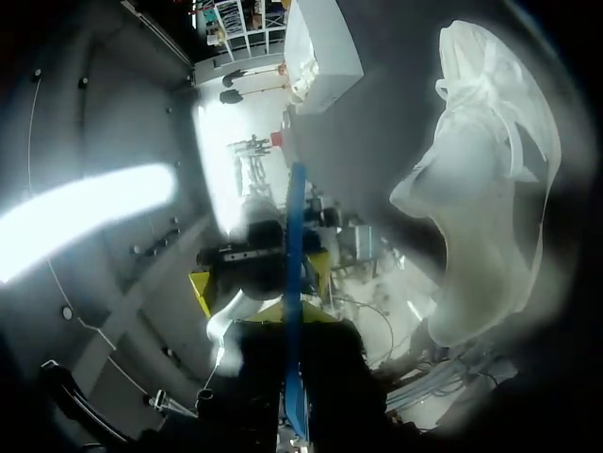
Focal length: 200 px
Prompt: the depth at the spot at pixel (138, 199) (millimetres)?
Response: I'd say 1660 mm.

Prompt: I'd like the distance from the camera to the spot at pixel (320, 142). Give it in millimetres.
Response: About 819 mm.

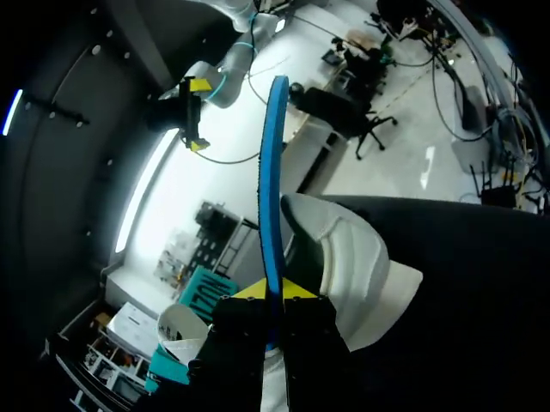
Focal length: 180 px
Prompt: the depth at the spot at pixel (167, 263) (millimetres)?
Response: I'd say 2915 mm.

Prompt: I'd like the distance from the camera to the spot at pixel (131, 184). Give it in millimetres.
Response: About 2470 mm.

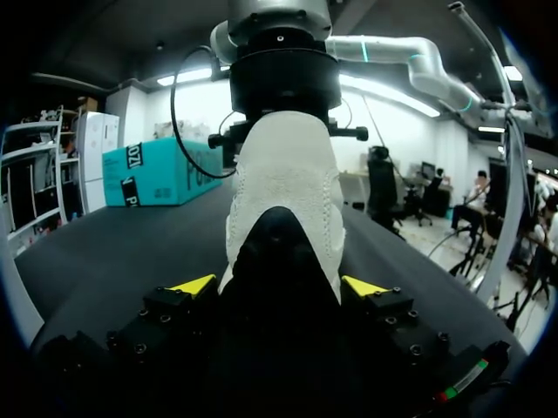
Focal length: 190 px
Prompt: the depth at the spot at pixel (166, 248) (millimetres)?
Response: I'd say 186 mm.

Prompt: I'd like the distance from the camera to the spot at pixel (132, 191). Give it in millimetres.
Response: About 353 mm.

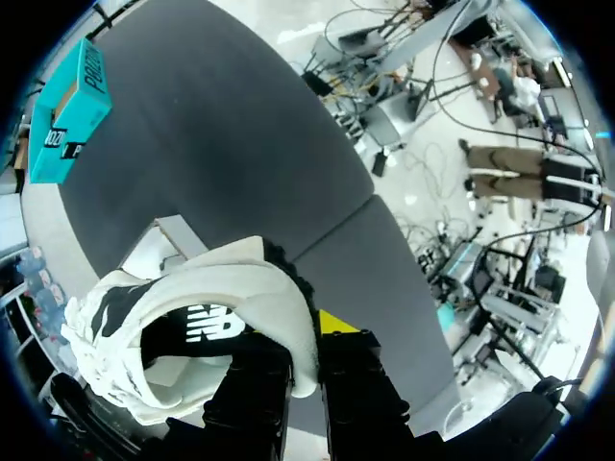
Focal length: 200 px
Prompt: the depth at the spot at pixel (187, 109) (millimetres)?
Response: I'd say 308 mm.

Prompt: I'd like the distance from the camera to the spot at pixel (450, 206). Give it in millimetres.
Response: About 1437 mm.

